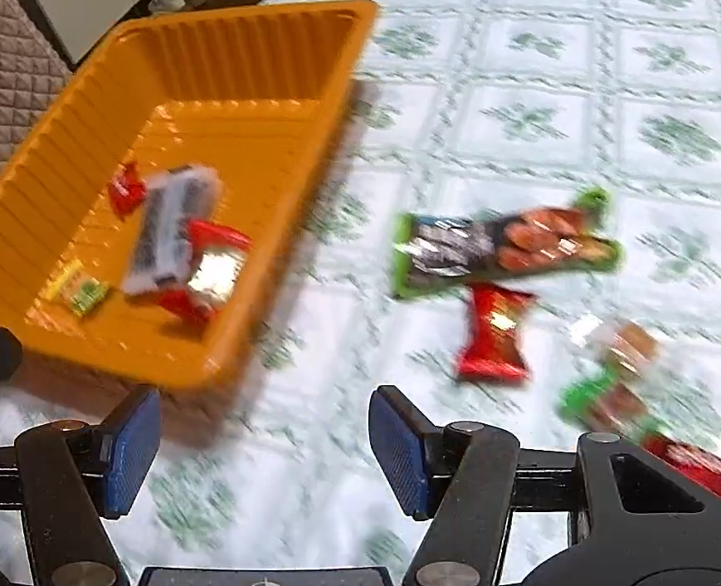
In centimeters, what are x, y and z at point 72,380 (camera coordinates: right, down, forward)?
(-15.9, 5.1, 31.9)

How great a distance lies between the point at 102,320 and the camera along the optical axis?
339 millimetres

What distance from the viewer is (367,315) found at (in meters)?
0.307

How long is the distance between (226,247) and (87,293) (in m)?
0.098

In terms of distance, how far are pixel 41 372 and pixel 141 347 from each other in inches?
2.66

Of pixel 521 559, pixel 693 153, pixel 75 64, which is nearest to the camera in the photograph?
pixel 521 559

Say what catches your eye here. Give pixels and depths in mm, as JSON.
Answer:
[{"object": "red packet", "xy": [495, 332], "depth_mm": 271}, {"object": "orange tray", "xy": [250, 50], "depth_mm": 400}, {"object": "green-brown candy", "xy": [616, 405], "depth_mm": 240}, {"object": "long green packet", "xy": [504, 241], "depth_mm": 288}, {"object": "grey-black packet", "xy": [172, 228], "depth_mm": 336}]

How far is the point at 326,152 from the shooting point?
1.210 feet

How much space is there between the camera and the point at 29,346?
0.254 meters

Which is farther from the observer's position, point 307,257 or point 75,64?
point 75,64

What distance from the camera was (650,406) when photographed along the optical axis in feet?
0.815

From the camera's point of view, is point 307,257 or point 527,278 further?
point 307,257

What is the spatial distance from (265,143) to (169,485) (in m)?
0.231

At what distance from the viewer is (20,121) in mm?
828

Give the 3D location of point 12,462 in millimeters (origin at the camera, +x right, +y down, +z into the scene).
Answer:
(-51, 26, 79)

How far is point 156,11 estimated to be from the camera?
2.144 m

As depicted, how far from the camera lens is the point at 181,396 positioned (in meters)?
0.300

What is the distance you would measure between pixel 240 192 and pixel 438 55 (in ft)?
0.581
